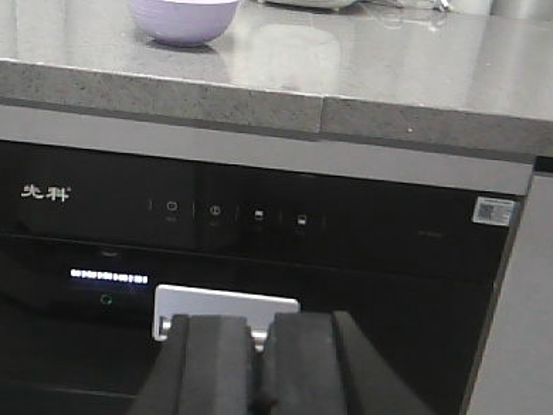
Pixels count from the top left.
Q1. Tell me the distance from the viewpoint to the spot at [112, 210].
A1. 767 mm

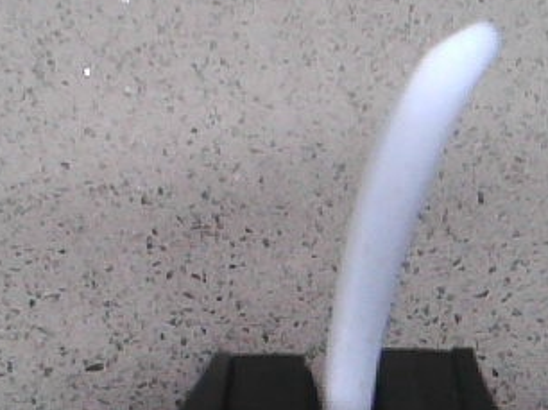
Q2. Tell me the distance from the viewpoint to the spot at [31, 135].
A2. 311 mm

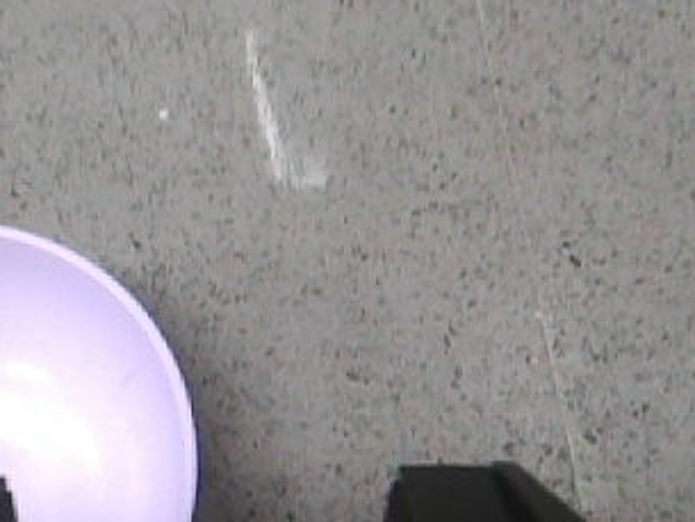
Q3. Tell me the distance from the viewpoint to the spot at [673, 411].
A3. 333 mm

